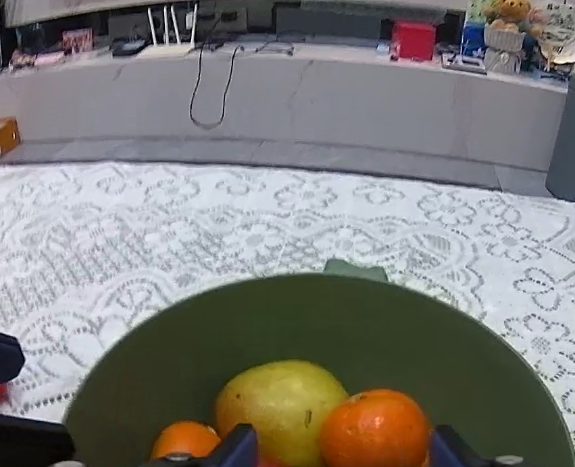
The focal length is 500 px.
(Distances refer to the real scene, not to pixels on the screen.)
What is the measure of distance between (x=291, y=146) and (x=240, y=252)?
1.365 metres

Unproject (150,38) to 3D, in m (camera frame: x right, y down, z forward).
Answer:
(-0.554, -0.788, 1.873)

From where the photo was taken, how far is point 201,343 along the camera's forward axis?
0.239 meters

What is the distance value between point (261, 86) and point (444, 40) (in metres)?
0.698

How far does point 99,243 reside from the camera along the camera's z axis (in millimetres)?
442

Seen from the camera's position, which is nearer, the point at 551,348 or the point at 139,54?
the point at 551,348

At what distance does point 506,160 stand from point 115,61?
4.767 feet

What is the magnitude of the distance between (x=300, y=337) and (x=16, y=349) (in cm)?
14.1

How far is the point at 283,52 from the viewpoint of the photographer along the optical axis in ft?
5.443

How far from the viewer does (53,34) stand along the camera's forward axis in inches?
80.17

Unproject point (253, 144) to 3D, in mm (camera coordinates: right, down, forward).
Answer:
(-121, -317, 1771)

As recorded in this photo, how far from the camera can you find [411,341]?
0.235m

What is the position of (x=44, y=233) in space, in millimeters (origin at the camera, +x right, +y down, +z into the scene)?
(-240, -7, 462)

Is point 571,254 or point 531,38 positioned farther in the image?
point 531,38

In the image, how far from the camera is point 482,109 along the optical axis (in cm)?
156.9

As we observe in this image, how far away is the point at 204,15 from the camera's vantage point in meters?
1.826

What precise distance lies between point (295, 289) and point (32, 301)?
245 millimetres

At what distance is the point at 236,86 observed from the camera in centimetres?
169.7

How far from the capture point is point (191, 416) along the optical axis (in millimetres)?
239

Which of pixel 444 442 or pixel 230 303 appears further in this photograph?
pixel 230 303

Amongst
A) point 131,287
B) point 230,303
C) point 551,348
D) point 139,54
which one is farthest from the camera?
point 139,54

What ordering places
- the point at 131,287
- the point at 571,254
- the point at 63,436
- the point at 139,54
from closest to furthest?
the point at 63,436 < the point at 131,287 < the point at 571,254 < the point at 139,54

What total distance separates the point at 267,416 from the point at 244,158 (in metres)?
1.506
